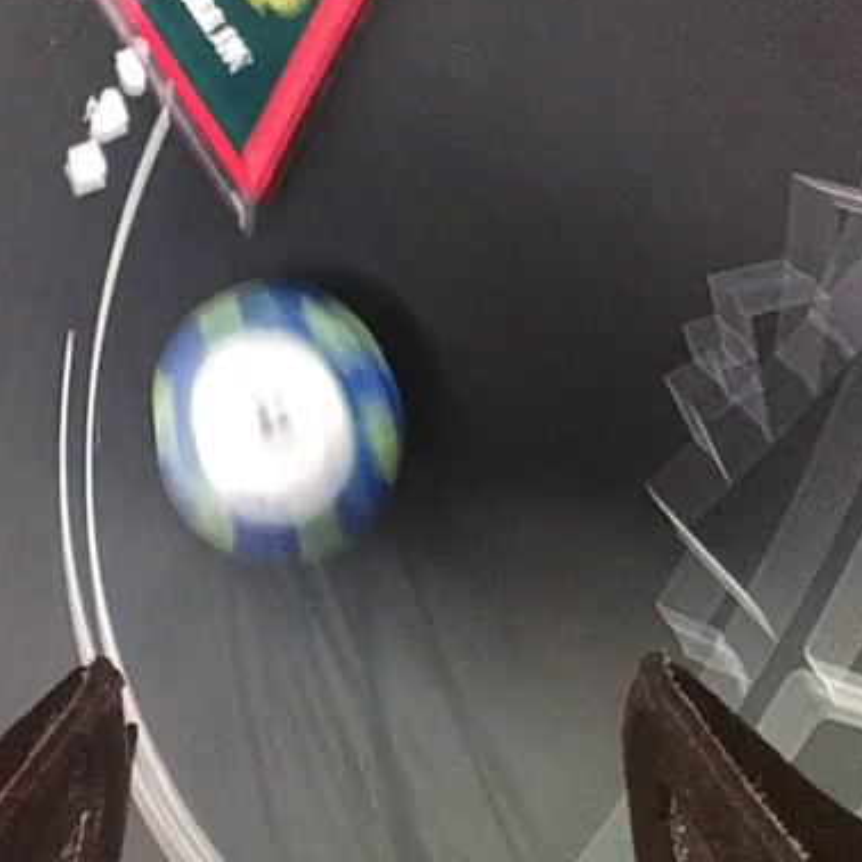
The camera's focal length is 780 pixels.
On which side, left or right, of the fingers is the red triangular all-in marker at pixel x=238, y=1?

Hmm, left.

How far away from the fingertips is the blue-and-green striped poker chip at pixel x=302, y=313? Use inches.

Distance is 2.5 in.

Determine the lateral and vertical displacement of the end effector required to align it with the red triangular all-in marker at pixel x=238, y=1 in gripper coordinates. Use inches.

Move the gripper 1.1 in left and 3.2 in up.

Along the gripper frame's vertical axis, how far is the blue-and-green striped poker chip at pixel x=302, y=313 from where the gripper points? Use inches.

It's 1.3 in up in the gripper's frame.

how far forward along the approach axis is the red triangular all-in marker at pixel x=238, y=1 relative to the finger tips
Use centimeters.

8.7 cm from the fingertips.

